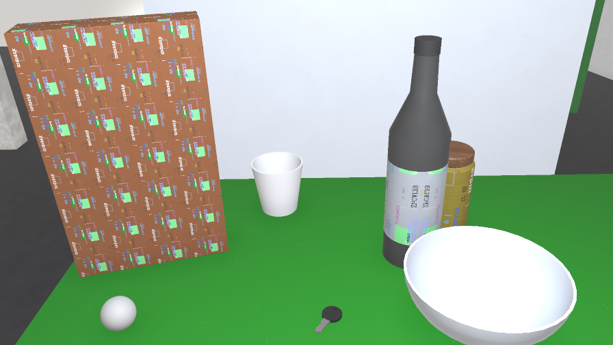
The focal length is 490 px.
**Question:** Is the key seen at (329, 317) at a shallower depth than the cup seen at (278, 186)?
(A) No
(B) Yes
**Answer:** (B) Yes

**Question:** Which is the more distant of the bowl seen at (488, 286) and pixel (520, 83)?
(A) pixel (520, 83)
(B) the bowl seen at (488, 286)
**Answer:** (A) pixel (520, 83)

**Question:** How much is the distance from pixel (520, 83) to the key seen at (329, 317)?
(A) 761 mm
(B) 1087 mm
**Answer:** (A) 761 mm

